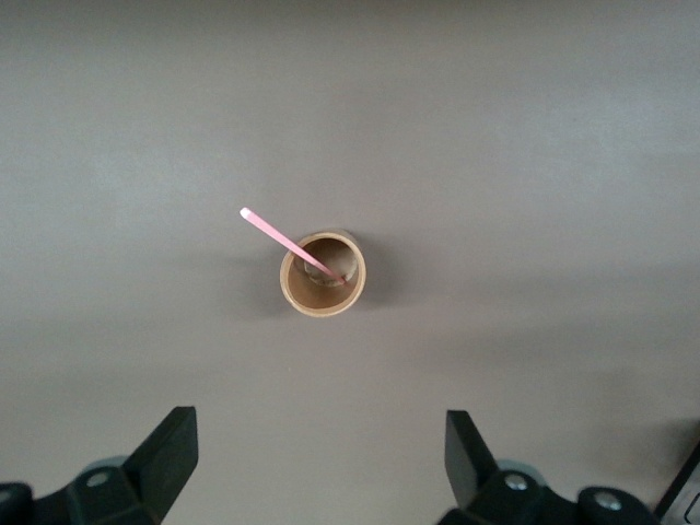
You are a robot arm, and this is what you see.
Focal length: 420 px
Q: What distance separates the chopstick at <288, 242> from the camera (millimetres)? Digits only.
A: 374
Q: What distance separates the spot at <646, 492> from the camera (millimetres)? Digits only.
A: 570
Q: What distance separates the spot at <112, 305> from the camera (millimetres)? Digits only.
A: 537
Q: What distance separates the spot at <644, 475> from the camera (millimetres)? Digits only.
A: 566
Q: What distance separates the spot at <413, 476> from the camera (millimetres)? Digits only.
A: 568
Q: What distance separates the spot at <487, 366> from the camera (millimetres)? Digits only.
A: 546
